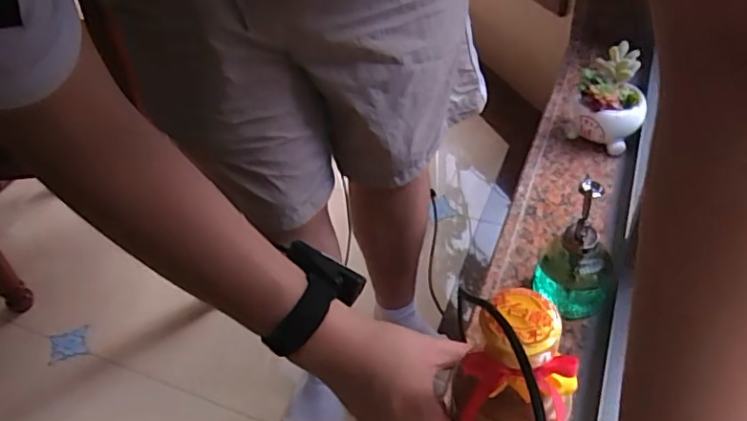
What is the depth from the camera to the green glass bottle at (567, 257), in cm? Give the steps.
Opposite edges: (602, 185), (543, 296)
Actual size across the view ≈ 12.9 cm
Size in the image = √((602 - 543)² + (296 - 185)²) = 126 px
Focal length ≈ 560 px
Depth = focal length × actual size / size in the image = 560 × 12.9 / 126 = 57.3 cm
